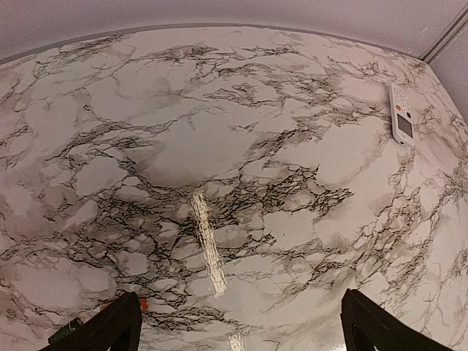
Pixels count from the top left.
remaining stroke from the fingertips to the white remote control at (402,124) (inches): 11.1
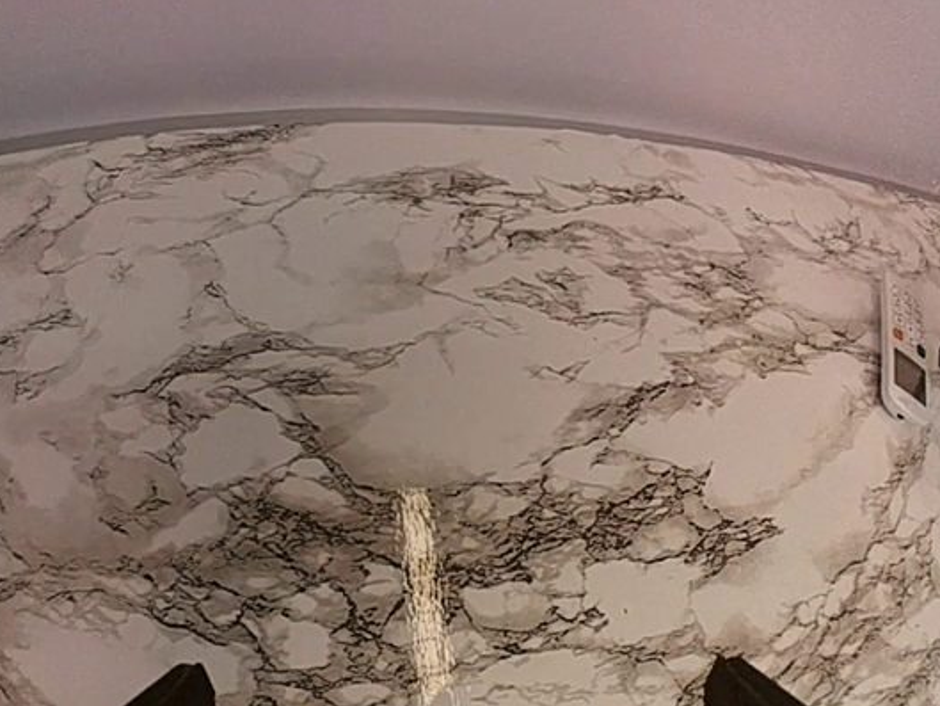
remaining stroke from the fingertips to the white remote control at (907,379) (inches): 10.1
